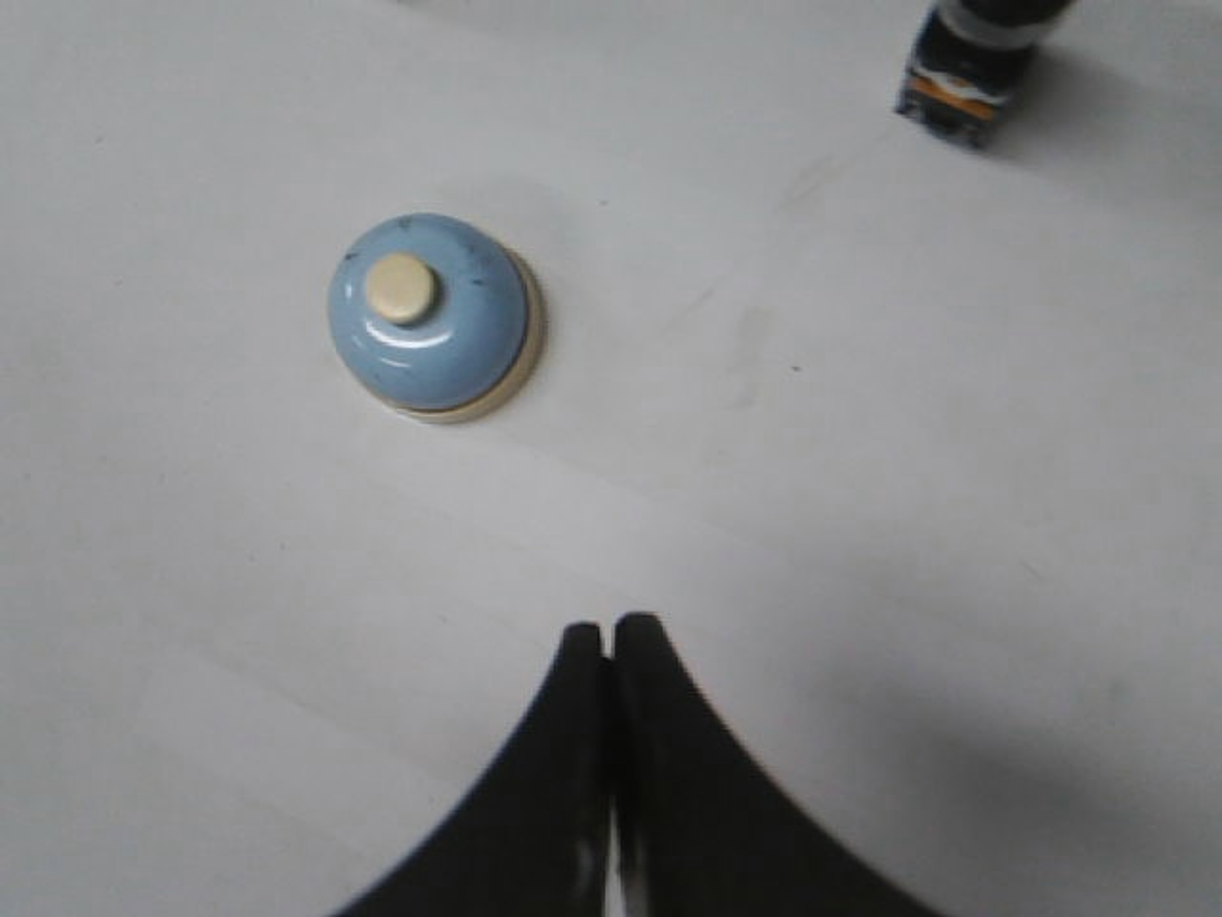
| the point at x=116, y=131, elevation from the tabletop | 0.0 centimetres |
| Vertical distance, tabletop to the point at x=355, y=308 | 3.6 centimetres |
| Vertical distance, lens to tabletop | 28.9 centimetres |
